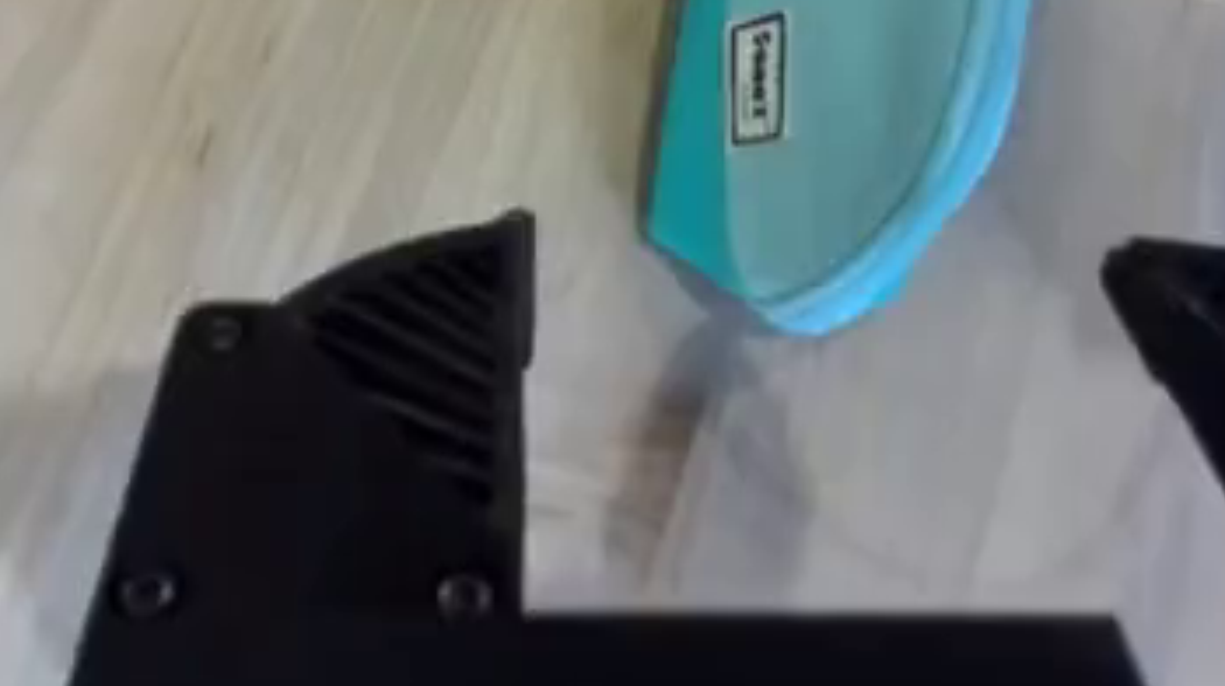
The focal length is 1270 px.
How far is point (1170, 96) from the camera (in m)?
0.421
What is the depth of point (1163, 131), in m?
0.415
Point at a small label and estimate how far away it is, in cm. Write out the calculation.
Location: (754, 36)
Edges: (757, 19), (757, 141)
Apparent size = 141 - 19 = 122 px
Real size ≈ 3.1 cm
Distance from the camera = focal length · real size / apparent size = 1270 · 3.1 / 122 = 32.3 cm
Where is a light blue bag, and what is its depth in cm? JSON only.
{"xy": [848, 50], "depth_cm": 29.6}
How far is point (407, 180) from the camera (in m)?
0.330
